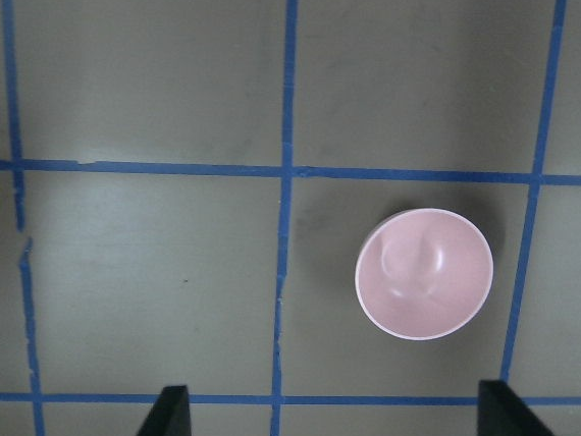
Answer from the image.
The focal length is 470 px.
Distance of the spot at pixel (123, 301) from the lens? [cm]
45.8cm
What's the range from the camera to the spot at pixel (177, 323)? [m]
0.465m
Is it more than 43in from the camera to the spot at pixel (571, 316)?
No
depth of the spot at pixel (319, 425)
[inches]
19.5in
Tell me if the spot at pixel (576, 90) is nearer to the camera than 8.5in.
No
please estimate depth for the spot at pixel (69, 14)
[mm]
402mm
